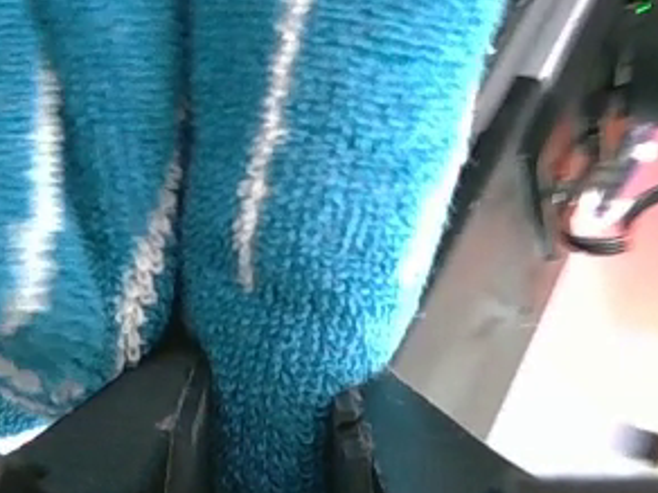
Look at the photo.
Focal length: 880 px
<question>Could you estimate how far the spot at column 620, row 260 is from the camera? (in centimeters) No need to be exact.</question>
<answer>55 centimeters</answer>
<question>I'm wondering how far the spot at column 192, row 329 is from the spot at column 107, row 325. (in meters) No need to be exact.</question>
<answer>0.01 meters</answer>
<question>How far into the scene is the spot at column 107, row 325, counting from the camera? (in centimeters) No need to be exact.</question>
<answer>10 centimeters</answer>
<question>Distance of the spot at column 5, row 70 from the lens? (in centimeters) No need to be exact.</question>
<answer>10 centimeters</answer>
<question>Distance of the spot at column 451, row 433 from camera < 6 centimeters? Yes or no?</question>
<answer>No</answer>
